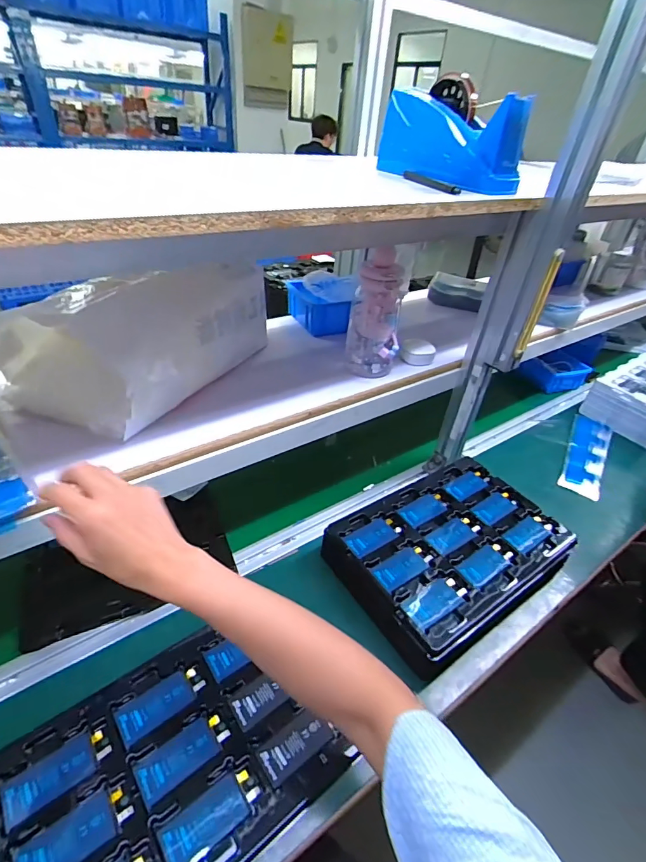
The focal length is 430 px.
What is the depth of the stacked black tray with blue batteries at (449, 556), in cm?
68.4
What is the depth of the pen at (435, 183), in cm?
55.7
